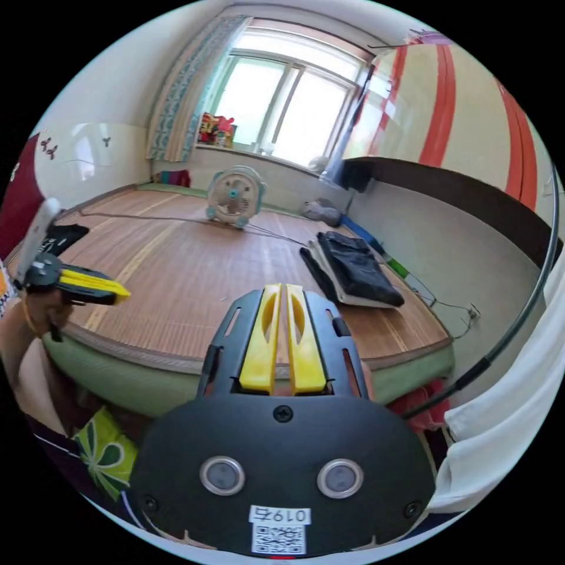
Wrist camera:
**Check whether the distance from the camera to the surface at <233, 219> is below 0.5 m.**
Nope.

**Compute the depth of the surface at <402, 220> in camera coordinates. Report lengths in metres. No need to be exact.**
About 1.2 m.

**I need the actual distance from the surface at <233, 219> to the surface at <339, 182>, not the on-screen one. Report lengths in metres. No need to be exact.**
About 1.3 m.

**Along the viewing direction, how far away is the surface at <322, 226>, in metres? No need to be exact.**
About 1.5 m.

